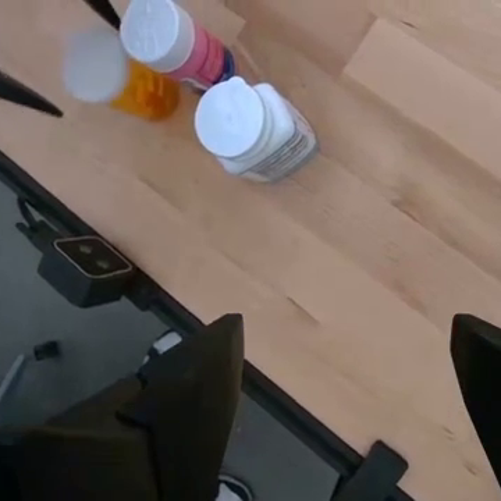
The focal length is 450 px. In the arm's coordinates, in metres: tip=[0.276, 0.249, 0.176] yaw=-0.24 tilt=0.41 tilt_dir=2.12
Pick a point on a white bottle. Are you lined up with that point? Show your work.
White bottle: pixel (252, 130)
Where the gripper would land: (415, 262)
Gap right in the picture ≈ -0.075 m
Gap up in the picture ≈ 0.072 m
Picture right, in the arm's axes = (cos(yaw), sin(yaw)) = (cos(-0.24), sin(-0.24)) = (0.971, -0.238)
Picture up, in the arm's axes = (-sin(yaw), cos(yaw)) = (0.238, 0.971)
Move = gap right × picture right + gap up × picture up = -0.075 × (0.971, -0.238) + 0.072 × (0.238, 0.971) = (-0.056, 0.088) m
Target = tip + move = (0.276, 0.249) + (-0.056, 0.088) = (0.220, 0.337) m
Length of the move = √((-0.056)² + 0.088²) = 0.104 m
Lined up (within 0.02 m)? 0.104 ≥ 0.02, so no
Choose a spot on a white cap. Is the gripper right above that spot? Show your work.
White cap: pixel (231, 113)
Where the gripper would land: (415, 262)
Gap right in the picture ≈ -0.087 m
Gap up in the picture ≈ 0.081 m
Picture right, in the arm's axes = (cos(yaw), sin(yaw)) = (cos(-0.24), sin(-0.24)) = (0.971, -0.238)
Picture up, in the arm's axes = (-sin(yaw), cos(yaw)) = (0.238, 0.971)
Move = gap right × picture right + gap up × picture up = -0.087 × (0.971, -0.238) + 0.081 × (0.238, 0.971) = (-0.065, 0.099) m
Target = tip + move = (0.276, 0.249) + (-0.065, 0.099) = (0.211, 0.348) m
Length of the move = √((-0.065)² + 0.099²) = 0.118 m
Lined up (within 0.02 m)? 0.118 ≥ 0.02, so no
